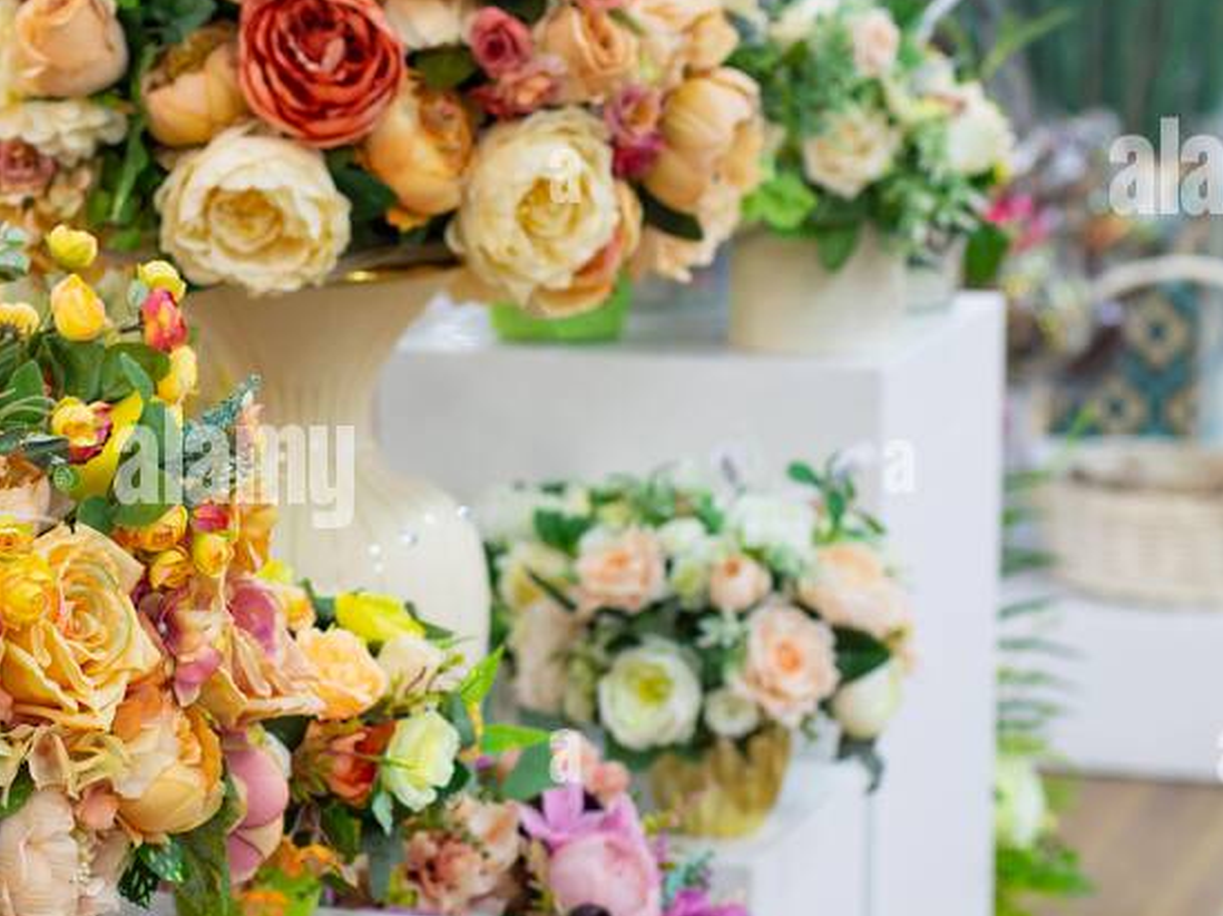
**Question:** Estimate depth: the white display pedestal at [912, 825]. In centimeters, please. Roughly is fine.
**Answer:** roughly 344 cm

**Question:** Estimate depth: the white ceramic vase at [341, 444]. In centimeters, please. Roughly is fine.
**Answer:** roughly 287 cm

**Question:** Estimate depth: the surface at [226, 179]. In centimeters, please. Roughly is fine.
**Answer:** roughly 263 cm

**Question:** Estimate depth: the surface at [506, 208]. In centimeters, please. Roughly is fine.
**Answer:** roughly 266 cm

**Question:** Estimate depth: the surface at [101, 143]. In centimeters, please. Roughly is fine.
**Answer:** roughly 269 cm

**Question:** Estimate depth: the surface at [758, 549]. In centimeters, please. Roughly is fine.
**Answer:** roughly 306 cm

